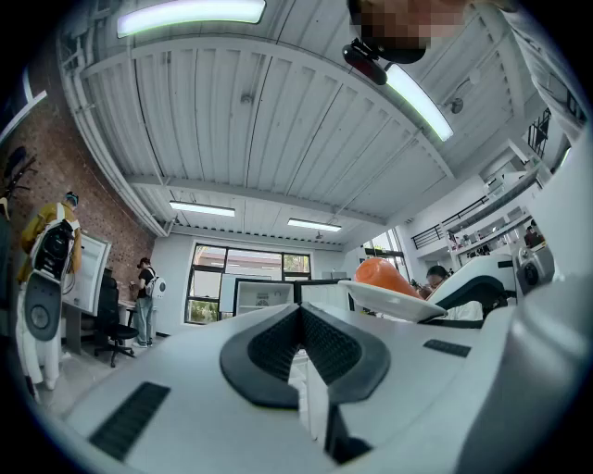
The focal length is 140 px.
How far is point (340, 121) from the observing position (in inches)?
53.93

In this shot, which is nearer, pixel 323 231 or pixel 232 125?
pixel 232 125

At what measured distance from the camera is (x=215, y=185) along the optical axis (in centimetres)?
208.1

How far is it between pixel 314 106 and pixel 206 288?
14.818ft

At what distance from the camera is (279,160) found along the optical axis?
6.149 ft

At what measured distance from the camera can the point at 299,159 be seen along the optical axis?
74.03 inches

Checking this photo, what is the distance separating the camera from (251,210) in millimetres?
2930

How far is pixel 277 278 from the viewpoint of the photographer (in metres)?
4.15

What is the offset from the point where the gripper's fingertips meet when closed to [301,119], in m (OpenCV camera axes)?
(0.039, -1.418, 1.251)

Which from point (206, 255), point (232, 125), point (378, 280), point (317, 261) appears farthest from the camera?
point (317, 261)

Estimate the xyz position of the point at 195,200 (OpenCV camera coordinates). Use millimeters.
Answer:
(-2060, -728, 2435)

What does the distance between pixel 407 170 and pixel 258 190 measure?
268.4 cm

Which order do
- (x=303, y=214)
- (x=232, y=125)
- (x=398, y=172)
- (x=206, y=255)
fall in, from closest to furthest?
1. (x=232, y=125)
2. (x=398, y=172)
3. (x=303, y=214)
4. (x=206, y=255)

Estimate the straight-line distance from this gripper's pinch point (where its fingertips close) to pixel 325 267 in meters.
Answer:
4.72

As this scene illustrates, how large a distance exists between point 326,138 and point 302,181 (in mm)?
824

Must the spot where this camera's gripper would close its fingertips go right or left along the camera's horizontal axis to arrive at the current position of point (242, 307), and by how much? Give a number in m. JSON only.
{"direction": "left", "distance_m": 0.417}

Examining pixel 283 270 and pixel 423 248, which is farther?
pixel 423 248

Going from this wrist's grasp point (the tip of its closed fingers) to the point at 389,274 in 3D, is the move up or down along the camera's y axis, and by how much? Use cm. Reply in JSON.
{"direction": "up", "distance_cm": 2.1}

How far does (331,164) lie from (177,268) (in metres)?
4.35

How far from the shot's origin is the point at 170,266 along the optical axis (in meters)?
2.97

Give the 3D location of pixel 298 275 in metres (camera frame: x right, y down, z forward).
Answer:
(0.041, 1.259, 4.380)

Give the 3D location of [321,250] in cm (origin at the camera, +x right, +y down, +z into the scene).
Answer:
(85.3, 49.8, 482.2)

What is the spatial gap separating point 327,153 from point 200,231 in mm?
3718

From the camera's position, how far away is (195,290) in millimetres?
3232

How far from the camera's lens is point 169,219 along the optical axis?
2962 mm

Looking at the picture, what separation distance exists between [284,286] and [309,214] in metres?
2.34

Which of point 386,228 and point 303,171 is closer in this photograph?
point 303,171
